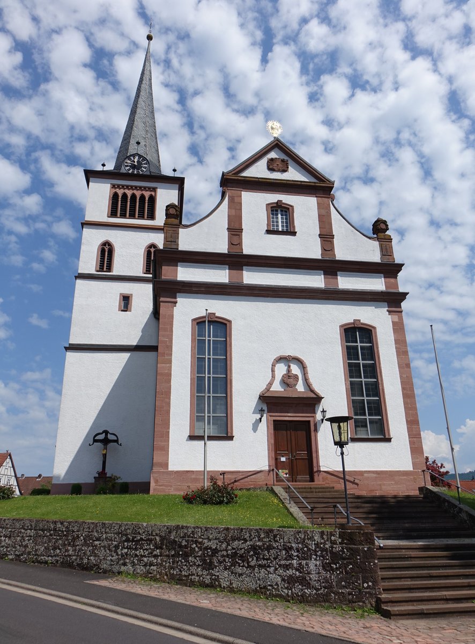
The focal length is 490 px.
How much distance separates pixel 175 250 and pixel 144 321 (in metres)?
10.1

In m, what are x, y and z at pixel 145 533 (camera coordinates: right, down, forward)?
(-2.08, 4.76, 10.95)

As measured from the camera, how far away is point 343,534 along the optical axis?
9.55 metres

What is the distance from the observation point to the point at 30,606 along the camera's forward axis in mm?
8398

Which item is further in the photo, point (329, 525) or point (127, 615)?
point (329, 525)

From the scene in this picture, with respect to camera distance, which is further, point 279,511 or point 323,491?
point 323,491

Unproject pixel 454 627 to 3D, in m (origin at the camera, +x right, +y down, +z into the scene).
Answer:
(3.76, 5.27, 8.39)

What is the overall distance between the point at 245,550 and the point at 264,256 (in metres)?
12.9

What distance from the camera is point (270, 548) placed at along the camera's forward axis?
973cm

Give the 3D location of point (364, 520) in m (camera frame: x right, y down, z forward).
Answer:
(3.64, 5.71, 13.95)

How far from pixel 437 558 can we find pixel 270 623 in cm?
510

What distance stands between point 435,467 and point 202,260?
20475mm

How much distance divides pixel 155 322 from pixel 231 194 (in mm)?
10444

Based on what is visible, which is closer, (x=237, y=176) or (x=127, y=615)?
(x=127, y=615)

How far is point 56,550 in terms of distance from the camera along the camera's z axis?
1220 cm

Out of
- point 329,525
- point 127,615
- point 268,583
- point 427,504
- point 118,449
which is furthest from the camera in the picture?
point 118,449

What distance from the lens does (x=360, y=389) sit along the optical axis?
19.0m

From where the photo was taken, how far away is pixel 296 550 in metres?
9.59

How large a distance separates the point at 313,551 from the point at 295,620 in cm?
152

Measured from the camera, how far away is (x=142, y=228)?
32125 millimetres

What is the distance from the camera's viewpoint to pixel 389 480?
57.6 ft

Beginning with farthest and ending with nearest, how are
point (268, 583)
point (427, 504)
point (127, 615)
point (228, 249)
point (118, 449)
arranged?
point (118, 449), point (228, 249), point (427, 504), point (268, 583), point (127, 615)

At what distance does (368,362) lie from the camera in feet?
64.0
